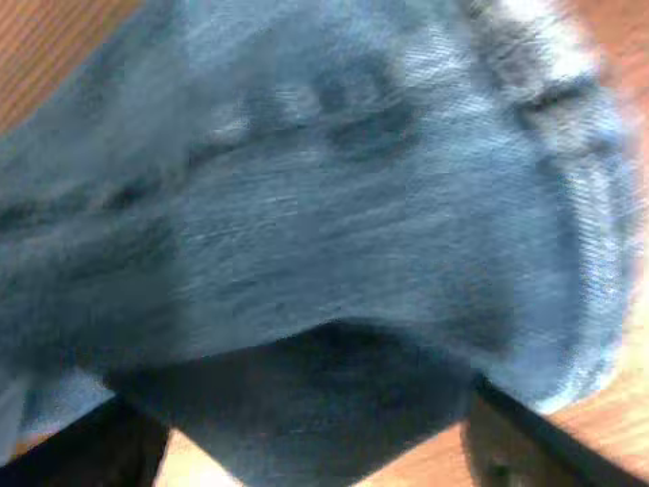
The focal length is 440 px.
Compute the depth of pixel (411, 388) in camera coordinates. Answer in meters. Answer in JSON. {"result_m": 0.112}
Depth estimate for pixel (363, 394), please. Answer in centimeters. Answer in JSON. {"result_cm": 11.4}
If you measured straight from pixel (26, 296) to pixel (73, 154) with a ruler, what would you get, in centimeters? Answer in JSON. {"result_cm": 4.7}
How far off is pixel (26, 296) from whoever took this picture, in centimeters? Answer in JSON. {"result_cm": 13.1}
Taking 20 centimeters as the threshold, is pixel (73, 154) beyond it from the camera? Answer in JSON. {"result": false}
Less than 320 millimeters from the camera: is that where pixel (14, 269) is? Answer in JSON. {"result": true}
